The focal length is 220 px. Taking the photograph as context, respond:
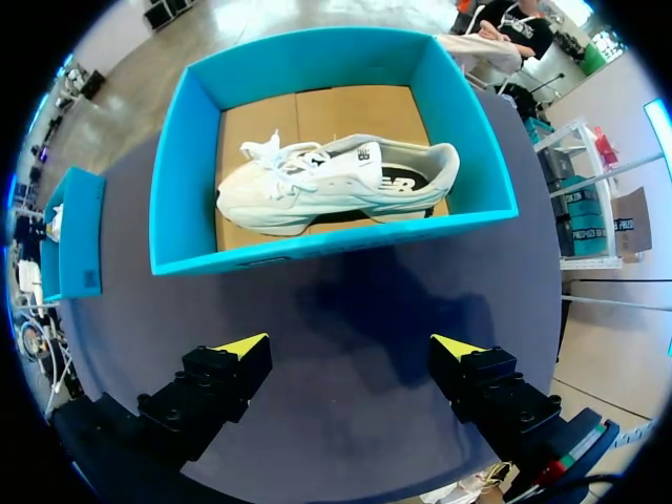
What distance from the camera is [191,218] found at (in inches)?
8.90

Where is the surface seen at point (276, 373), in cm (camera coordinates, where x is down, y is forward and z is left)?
(17.4, 28.9, 11.2)

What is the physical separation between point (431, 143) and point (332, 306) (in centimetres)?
30.0

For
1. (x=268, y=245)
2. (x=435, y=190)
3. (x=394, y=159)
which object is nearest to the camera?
(x=268, y=245)

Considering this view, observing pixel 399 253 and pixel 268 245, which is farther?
pixel 399 253

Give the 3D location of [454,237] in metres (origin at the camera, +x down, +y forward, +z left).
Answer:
(-0.032, 0.314, -0.159)

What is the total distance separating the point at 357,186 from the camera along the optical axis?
0.200m

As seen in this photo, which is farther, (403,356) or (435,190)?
(403,356)

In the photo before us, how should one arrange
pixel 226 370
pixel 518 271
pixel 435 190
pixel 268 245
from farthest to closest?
pixel 518 271
pixel 435 190
pixel 268 245
pixel 226 370

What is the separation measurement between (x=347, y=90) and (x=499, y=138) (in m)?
0.320

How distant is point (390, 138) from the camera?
31.1 centimetres

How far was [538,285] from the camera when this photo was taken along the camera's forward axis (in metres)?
0.325

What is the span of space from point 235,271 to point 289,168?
17.5 cm

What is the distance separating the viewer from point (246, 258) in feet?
0.561

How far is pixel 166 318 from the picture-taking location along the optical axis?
0.277m

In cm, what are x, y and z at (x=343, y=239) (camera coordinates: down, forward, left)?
(-1.4, 16.4, 0.5)

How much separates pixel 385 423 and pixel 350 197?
35.6 centimetres

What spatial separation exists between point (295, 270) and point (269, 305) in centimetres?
6.3

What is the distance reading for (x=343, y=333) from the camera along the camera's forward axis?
0.978 ft

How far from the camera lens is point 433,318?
1.009ft

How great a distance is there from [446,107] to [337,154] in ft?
0.616

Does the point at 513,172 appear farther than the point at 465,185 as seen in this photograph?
Yes

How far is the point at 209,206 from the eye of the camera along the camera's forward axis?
0.899 ft
